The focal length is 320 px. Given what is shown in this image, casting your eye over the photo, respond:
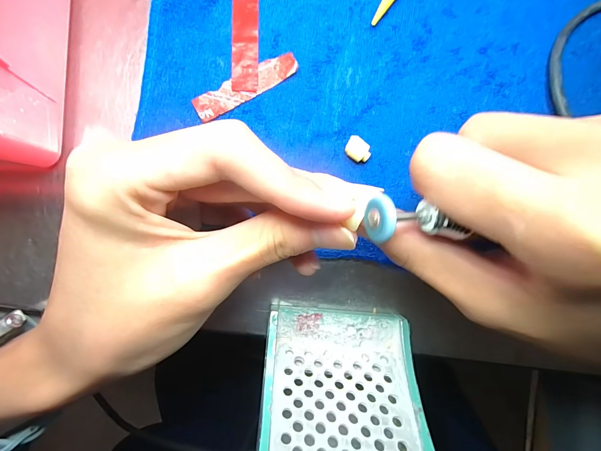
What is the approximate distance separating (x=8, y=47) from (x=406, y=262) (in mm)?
174

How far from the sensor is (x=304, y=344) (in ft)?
0.553

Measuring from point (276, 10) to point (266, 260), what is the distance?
0.142 meters

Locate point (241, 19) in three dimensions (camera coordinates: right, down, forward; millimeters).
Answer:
(-32, -110, 175)

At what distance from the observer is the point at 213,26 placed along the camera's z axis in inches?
6.88

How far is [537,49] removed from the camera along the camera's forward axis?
18.7 centimetres

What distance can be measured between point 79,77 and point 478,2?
0.731 ft

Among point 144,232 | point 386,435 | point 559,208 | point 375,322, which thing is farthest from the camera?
point 375,322

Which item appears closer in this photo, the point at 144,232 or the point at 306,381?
the point at 144,232

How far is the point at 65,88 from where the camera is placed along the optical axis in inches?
6.63

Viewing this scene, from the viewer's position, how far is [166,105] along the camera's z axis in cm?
17.2

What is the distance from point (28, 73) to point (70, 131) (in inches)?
1.54

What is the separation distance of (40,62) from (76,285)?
0.111m

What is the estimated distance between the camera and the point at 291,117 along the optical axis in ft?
0.581

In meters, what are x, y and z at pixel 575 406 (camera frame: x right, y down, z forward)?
(0.169, 0.112, 0.203)

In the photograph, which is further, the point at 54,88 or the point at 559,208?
the point at 54,88

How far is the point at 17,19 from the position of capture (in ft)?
0.419

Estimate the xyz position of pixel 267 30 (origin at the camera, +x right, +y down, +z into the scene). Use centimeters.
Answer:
(-1.8, -10.5, 17.7)

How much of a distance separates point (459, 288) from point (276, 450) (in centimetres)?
9.7

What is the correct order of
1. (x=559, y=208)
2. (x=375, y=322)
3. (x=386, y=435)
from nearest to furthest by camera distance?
(x=559, y=208)
(x=386, y=435)
(x=375, y=322)

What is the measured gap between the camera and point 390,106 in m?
0.180

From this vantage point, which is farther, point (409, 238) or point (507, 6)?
point (507, 6)

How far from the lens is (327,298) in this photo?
18.0 cm
